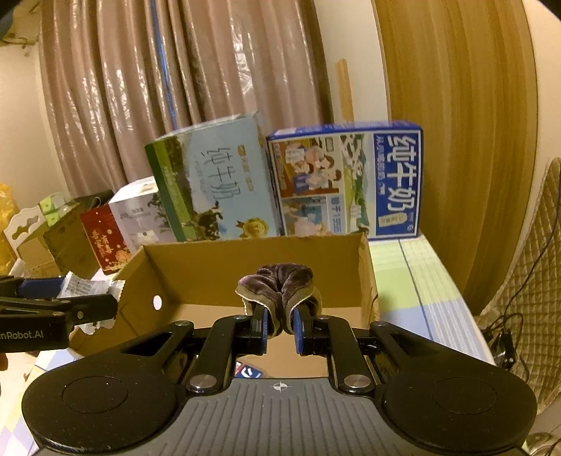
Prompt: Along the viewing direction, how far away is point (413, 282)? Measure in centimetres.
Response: It's roughly 39.3 cm from the lens.

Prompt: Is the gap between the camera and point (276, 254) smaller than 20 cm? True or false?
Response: False

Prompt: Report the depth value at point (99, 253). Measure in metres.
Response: About 0.526 m from the camera.

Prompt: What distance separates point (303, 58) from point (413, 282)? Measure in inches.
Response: 45.9 in

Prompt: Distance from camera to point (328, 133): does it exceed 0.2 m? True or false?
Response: True

